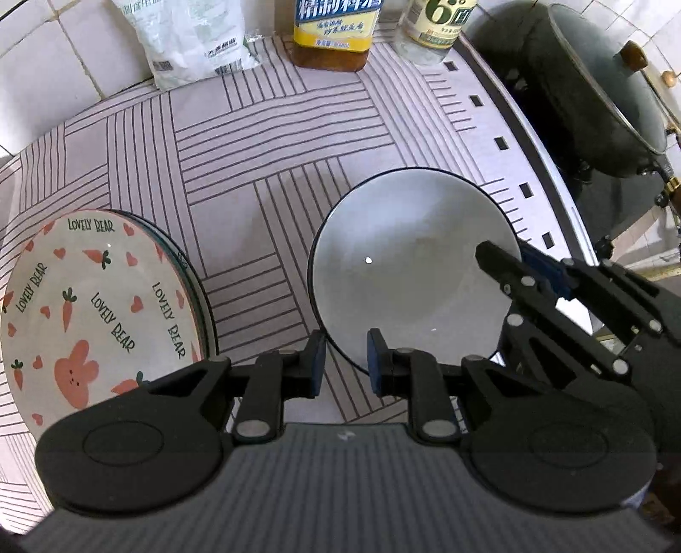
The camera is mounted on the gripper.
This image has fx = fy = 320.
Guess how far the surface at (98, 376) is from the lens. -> The camera is 17.3 cm from the surface at (98, 376).
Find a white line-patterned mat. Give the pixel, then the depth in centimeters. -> (264, 170), 24.5 cm
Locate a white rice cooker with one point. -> No white rice cooker in view, so I can't say.
